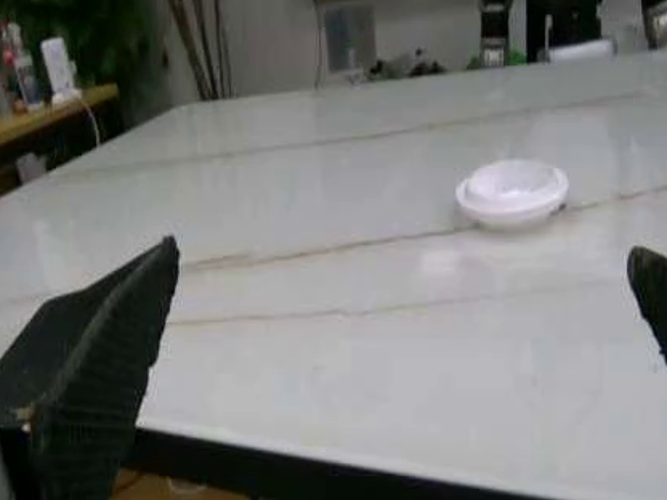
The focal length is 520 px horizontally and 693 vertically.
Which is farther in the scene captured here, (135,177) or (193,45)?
(193,45)

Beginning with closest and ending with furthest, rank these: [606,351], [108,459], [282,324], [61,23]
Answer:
[108,459] → [606,351] → [282,324] → [61,23]

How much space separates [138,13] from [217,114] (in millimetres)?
2136

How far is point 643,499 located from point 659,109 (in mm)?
489

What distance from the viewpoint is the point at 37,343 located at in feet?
0.28

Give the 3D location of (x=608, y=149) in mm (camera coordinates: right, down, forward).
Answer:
(283, -77, 524)

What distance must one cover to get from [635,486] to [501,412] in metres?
0.07

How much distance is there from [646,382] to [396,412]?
0.13m

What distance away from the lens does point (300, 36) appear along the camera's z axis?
8.882 ft

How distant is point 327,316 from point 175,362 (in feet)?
0.36

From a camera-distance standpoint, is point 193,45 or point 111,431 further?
point 193,45

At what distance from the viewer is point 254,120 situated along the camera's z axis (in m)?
0.92

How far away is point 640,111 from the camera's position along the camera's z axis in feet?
1.95

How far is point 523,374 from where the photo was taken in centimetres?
29.1

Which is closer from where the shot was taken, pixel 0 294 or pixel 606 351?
pixel 606 351

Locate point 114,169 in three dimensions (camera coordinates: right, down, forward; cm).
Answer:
(-35.0, -9.7, 83.5)

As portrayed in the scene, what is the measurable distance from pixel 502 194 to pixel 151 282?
1.262 ft

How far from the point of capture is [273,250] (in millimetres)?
482

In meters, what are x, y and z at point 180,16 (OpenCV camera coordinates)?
(-0.749, -0.854, 2.547)

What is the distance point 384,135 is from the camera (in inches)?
27.76

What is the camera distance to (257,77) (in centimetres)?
287.3

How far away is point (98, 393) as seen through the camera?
84 millimetres

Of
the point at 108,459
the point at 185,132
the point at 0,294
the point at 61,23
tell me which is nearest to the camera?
the point at 108,459
